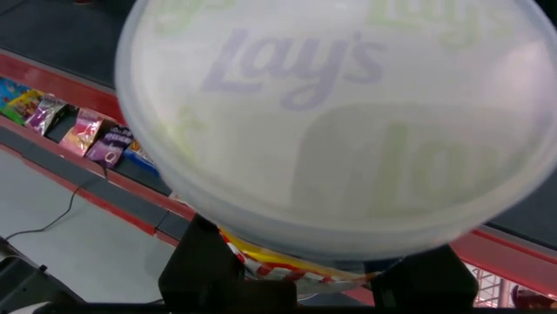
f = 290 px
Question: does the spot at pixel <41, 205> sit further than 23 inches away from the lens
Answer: Yes.

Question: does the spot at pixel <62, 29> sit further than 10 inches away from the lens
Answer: Yes.

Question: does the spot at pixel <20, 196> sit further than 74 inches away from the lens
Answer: No.

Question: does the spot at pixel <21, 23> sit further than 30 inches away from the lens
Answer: No.

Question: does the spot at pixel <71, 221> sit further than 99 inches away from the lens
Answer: No.

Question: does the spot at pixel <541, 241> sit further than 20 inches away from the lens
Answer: No.

